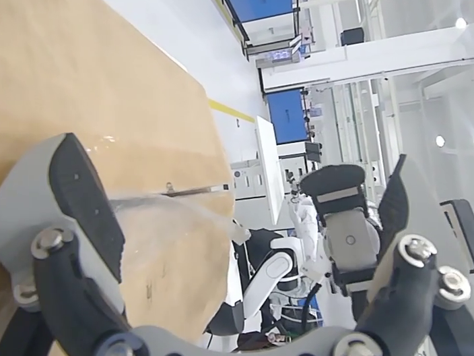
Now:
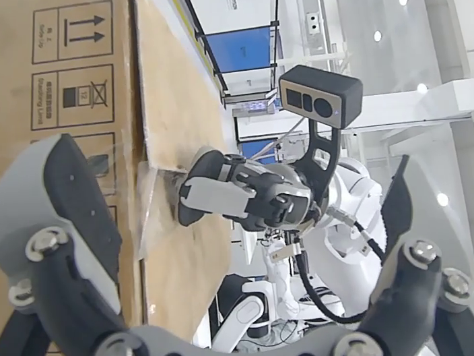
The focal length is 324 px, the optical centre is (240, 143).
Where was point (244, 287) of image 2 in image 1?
[273, 243]
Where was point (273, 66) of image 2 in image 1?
[295, 10]
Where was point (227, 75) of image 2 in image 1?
[247, 25]
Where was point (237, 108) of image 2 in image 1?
[260, 59]
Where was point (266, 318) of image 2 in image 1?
[295, 273]
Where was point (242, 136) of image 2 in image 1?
[267, 87]
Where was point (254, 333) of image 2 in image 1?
[284, 286]
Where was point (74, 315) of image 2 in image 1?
on the gripper
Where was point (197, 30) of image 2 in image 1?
out of view
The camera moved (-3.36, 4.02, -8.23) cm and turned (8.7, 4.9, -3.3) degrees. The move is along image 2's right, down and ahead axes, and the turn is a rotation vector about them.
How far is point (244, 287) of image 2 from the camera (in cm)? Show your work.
In image 1: (273, 243)
Lens distortion: small
Without the rotation = (273, 243) rotated by (-8.7, -4.9, 3.3) degrees = (239, 300)
Shift in y = 300 - 287 = 13 px
Pixels from centre = 300 - 143 = 157 px
Depth = (focal length * move down - pixels from centre * move ahead) / shift = (324 * 4.02 - 157 * (-8.23)) / 13 = (1302.48 - (-1292.11)) / 13 = 2594.59 / 13 = 199.6 cm
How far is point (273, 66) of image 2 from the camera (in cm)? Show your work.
In image 1: (295, 10)
Lens distortion: small
Without the rotation = (295, 10) rotated by (-8.7, -4.9, 3.3) degrees = (271, 68)
Shift in x = 271 - 273 = -2 px, too small to triangulate
Estimated depth: about 491.7 cm
